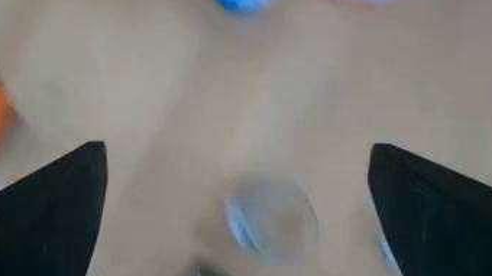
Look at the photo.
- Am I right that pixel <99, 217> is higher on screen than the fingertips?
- No.
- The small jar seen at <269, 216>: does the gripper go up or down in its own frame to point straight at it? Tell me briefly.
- Move the gripper down.
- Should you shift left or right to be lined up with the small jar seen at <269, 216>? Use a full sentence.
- Compared with the jaws, the small jar seen at <269, 216> is off to the right.
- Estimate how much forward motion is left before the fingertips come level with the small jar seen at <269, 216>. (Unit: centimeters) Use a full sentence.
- Along the gripper's pointing direction, the small jar seen at <269, 216> lies ahead of the fingertips by 10.2 cm.
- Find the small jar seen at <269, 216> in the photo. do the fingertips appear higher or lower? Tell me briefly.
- The fingertips are higher in the photo.
